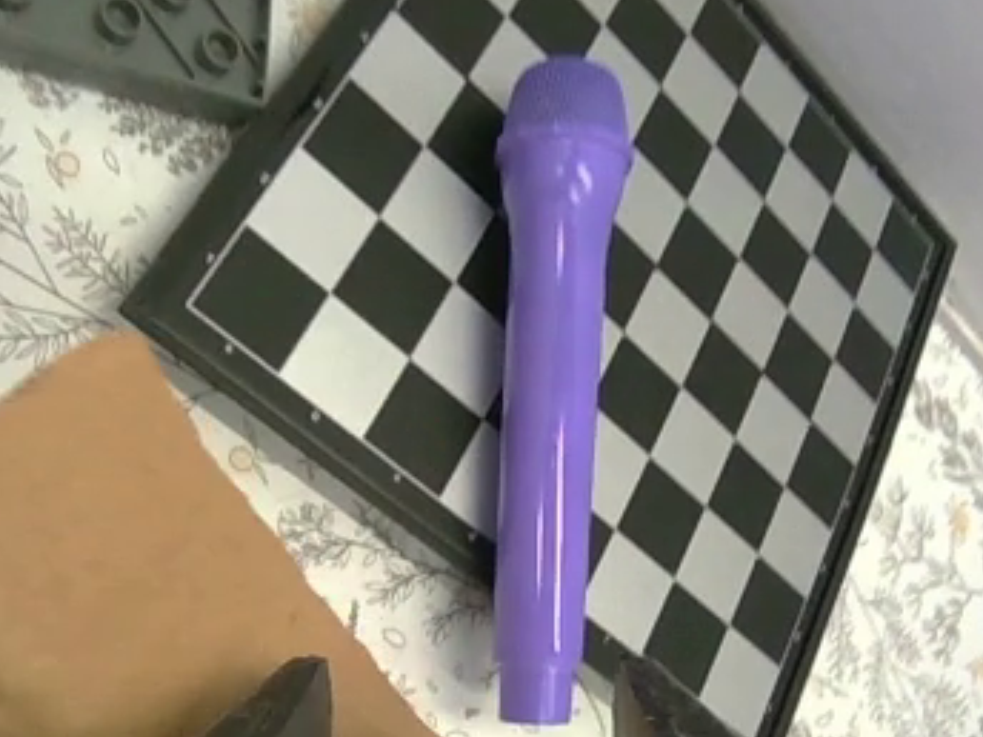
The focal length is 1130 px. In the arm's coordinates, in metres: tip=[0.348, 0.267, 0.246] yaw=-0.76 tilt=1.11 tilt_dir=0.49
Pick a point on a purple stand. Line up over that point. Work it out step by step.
Purple stand: pixel (567, 147)
Spot straight below the gripper: (69, 691)
Gap right in the image ≈ 0.138 m
Gap up in the image ≈ 0.185 m
Image right, in the arm's axes = (cos(yaw), sin(yaw)) = (cos(-0.76), sin(-0.76)) = (0.725, -0.689)
Image up, in the arm's axes = (-sin(yaw), cos(yaw)) = (0.689, 0.725)
Move = gap right · image right + gap up · image up = 0.138 · (0.725, -0.689) + 0.185 · (0.689, 0.725) = (0.228, 0.039) m
Target = tip + move = (0.348, 0.267) + (0.228, 0.039) = (0.576, 0.306) m
Length of the move = √(0.228² + 0.039²) = 0.231 m
Lined up before moving (within 0.02 m)? 0.231 ≥ 0.02, so no
